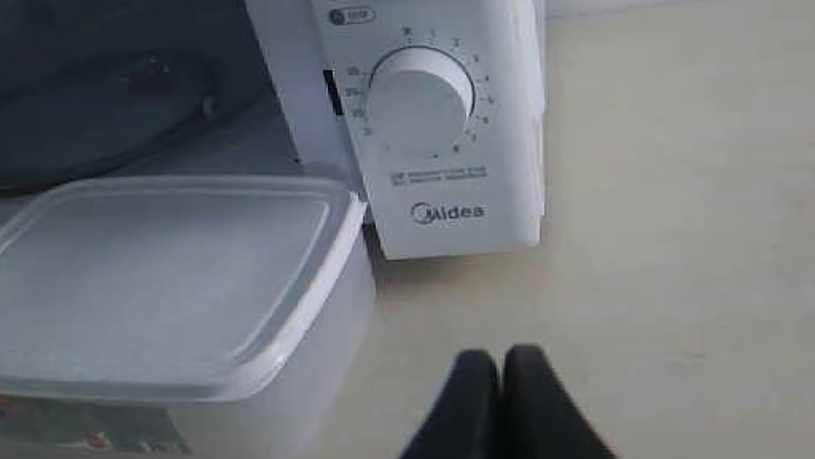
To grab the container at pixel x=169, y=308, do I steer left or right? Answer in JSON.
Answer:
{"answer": "left"}
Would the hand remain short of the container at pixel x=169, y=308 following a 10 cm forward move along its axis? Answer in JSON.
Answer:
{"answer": true}
